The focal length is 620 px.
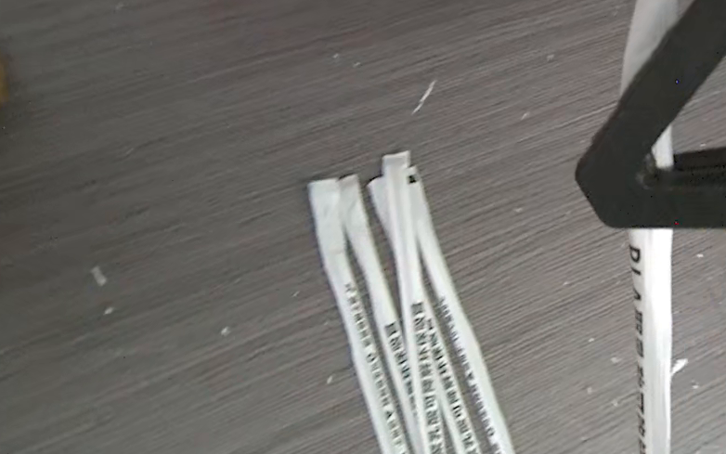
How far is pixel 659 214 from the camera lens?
0.386 feet

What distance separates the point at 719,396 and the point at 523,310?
12.4cm

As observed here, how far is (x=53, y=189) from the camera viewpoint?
1.296 ft

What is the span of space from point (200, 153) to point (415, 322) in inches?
5.81

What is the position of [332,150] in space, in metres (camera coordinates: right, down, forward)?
(-0.013, -0.042, 0.381)

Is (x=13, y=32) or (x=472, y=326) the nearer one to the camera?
(x=472, y=326)

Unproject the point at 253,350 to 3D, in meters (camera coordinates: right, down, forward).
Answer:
(-0.049, 0.059, 0.362)

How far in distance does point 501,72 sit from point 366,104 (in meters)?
0.083

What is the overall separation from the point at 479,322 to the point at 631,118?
0.245m

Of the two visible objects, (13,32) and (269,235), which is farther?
(13,32)

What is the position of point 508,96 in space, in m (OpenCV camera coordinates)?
(0.088, -0.076, 0.376)

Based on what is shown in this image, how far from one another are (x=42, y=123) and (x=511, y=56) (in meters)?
0.254

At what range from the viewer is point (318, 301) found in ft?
1.192

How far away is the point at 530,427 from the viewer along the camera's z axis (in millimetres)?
331

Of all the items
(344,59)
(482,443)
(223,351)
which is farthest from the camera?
(344,59)

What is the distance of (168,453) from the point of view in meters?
0.357

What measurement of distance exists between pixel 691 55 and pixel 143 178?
13.21 inches

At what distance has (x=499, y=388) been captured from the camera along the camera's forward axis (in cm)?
33.8

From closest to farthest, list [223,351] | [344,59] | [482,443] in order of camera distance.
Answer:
[482,443] → [223,351] → [344,59]

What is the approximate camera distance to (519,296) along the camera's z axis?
34.8 centimetres

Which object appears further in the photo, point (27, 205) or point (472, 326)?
point (27, 205)

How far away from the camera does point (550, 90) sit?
37.3cm

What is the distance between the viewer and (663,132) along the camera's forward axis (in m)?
0.110
